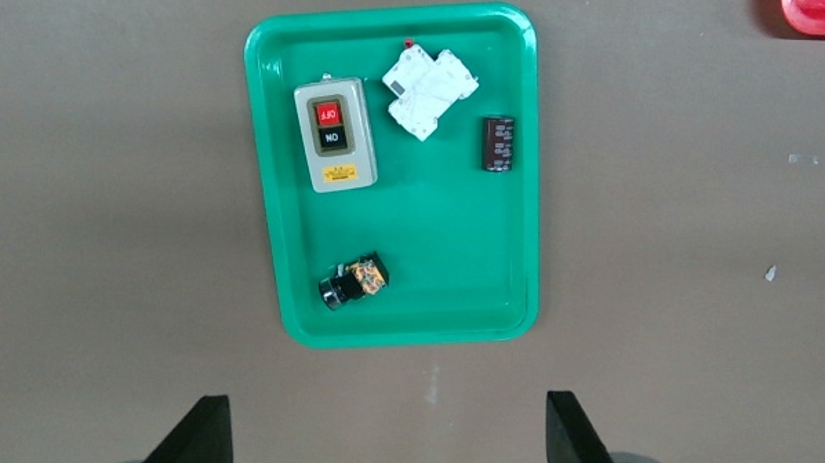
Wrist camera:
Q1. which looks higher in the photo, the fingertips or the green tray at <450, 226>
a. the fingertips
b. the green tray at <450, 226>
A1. b

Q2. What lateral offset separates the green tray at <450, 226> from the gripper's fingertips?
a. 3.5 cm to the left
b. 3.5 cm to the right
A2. b

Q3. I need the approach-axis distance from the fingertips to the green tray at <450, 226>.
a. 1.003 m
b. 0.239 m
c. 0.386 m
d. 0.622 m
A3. c

